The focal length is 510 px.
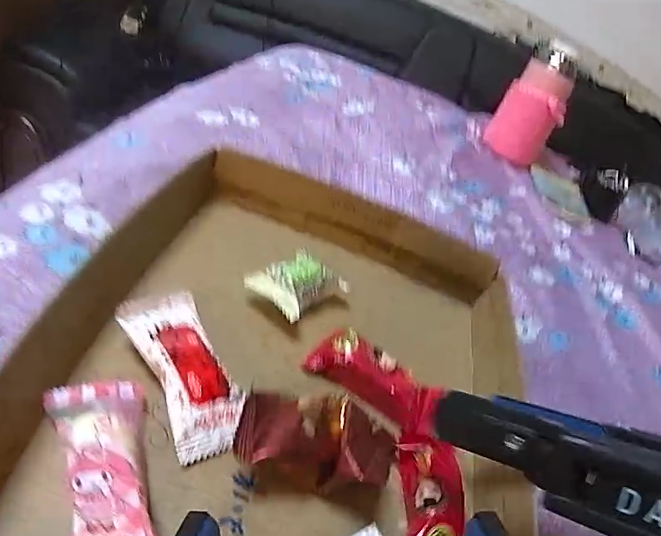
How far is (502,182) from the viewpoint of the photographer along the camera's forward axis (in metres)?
0.59

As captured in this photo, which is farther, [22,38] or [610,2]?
[610,2]

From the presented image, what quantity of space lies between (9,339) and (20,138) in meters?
1.25

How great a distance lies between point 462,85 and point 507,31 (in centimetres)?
35.9

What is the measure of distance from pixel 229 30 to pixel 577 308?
4.662 feet

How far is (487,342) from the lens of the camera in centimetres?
29.7

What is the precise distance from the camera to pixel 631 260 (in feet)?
1.98

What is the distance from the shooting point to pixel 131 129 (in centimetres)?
37.2

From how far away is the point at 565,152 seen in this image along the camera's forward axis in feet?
5.04

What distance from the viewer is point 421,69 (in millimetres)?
1471

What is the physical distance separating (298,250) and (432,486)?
0.573 feet

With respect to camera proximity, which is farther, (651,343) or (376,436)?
(651,343)

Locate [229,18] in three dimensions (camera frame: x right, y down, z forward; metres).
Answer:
(-0.311, -0.804, 1.461)

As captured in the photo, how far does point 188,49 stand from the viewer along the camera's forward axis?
1.45 m

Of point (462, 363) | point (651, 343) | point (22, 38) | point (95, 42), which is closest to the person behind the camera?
point (462, 363)

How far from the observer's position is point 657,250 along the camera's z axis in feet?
2.15

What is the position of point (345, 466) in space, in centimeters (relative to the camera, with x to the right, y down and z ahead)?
(0.5, 7.2, 17.6)
